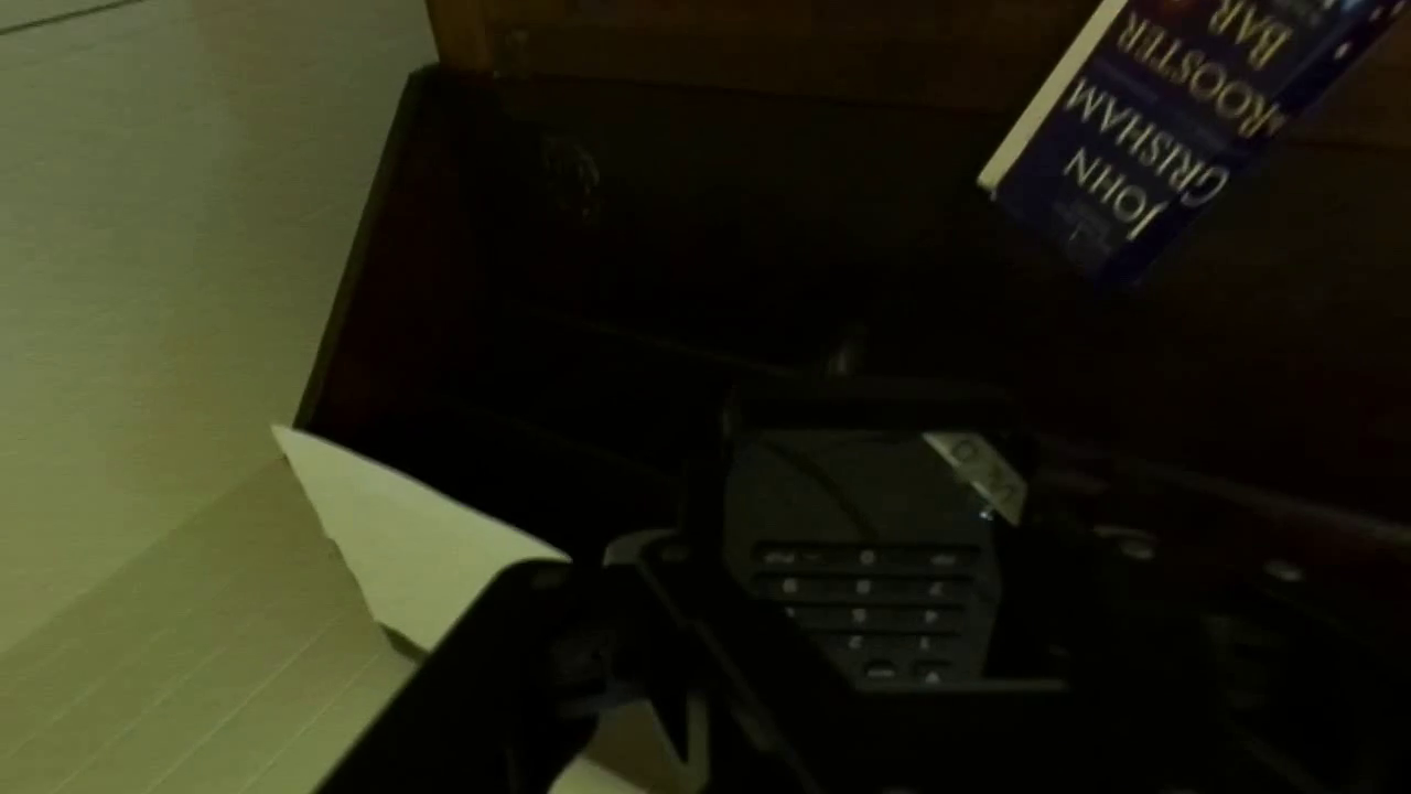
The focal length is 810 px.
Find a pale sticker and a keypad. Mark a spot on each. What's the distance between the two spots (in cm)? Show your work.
Pale sticker: at (978, 472), depth ≈ 15.8 cm
Keypad: at (864, 614), depth ≈ 15.9 cm
Offset in the image plane ≈ 3.6 cm
Depth offset = 15.9 - 15.8 = 0.1 cm
Distance = √(offset in the image plane² + depth offset²) = √(3.6² + 0.1²) = 3.6 cm
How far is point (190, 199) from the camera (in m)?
0.875
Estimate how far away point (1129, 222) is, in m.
0.409
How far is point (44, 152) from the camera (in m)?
0.752
